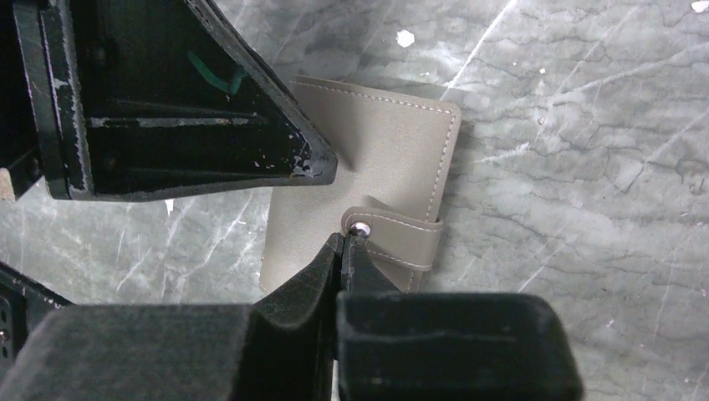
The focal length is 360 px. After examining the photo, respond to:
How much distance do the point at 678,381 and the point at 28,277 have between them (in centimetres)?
41.8

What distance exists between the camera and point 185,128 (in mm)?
112

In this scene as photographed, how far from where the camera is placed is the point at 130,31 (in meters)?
0.095

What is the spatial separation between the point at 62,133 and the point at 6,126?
1.0cm

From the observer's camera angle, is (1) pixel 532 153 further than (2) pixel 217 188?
Yes

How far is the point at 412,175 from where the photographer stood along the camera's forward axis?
0.469 ft

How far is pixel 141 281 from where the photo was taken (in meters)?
0.237

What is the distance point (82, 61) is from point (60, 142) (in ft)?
0.069

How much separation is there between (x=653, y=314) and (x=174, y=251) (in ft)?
0.793

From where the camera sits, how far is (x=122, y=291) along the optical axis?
246 millimetres

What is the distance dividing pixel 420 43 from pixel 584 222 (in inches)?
3.79

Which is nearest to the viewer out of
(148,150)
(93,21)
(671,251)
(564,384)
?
(564,384)

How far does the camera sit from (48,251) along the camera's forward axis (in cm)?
26.9

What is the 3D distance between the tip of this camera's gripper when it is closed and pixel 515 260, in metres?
0.071

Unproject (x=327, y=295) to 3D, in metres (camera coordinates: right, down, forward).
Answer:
(-0.008, 0.023, 0.087)

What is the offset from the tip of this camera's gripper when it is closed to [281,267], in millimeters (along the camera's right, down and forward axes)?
(-32, 14, 23)

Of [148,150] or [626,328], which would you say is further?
[626,328]

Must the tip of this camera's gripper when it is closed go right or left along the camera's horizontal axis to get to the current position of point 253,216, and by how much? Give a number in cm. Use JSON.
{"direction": "left", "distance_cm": 5.2}

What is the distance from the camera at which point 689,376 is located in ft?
0.446

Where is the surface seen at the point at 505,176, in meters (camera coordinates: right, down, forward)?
(0.059, -0.009, 0.147)

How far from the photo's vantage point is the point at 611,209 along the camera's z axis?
136 mm

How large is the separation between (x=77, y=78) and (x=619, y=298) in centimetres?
18.9

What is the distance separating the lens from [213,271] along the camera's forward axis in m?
0.212

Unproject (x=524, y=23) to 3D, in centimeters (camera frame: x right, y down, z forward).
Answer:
(6.1, -6.6, 13.5)

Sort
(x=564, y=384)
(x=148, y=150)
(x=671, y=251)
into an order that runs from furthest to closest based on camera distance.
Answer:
1. (x=671, y=251)
2. (x=148, y=150)
3. (x=564, y=384)

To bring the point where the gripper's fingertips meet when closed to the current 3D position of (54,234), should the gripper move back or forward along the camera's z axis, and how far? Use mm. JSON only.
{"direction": "forward", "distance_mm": 113}

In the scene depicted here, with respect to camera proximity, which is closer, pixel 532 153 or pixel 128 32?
pixel 128 32
